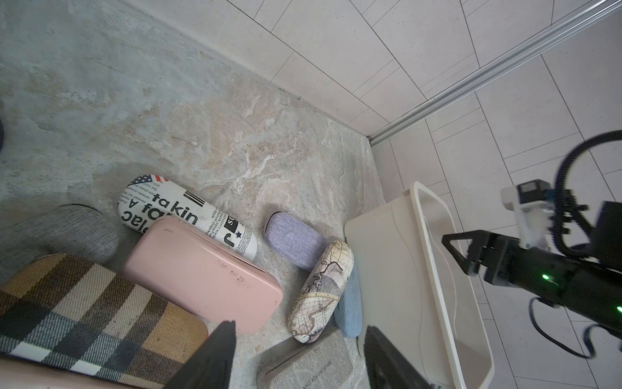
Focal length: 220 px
[request] teleop check: sideways distance from claw to the pink case near <201, 274> (centimeters)? Answer in JSON. Count left as positive.
[reply] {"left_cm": 10.2}
[request] Along the approach direction, how far must the gripper still advance to reach the pink case near <201, 274> (centimeters)? Answer in JSON.
[reply] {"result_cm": 10.4}
